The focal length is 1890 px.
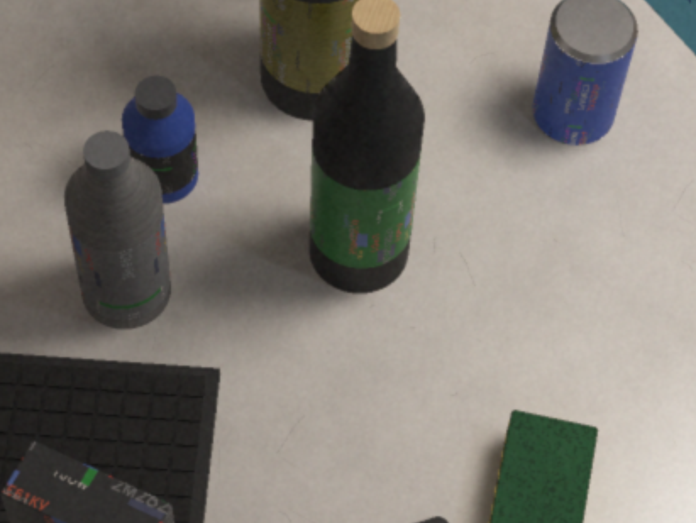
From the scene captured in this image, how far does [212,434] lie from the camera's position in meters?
1.347

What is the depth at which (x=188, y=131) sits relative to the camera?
1.389m

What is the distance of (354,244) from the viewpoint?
4.441 ft

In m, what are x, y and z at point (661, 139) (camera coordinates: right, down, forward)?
(0.248, -0.097, 1.494)

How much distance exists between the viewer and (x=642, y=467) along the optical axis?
4.454 feet

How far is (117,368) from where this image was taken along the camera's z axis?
4.487 ft

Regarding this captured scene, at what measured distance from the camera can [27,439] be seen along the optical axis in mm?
1336

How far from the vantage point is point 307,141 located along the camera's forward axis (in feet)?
4.864

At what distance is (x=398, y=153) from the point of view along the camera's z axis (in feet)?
4.126

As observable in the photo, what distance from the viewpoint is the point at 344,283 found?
1.408 m
